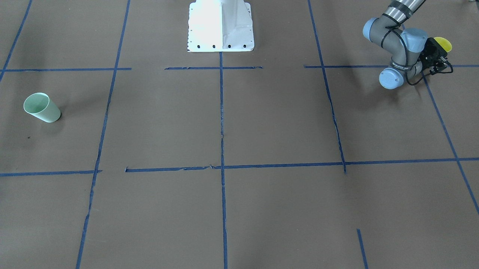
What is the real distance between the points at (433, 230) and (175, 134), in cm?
85.9
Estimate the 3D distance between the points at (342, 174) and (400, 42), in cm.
46.3
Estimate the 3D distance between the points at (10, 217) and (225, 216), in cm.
62.1
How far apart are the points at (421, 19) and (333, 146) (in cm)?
79.8
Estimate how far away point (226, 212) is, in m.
0.778
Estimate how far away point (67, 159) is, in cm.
82.0
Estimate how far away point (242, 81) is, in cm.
97.3
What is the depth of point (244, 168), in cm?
83.7
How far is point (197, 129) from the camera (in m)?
0.883
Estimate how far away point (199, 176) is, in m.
0.818
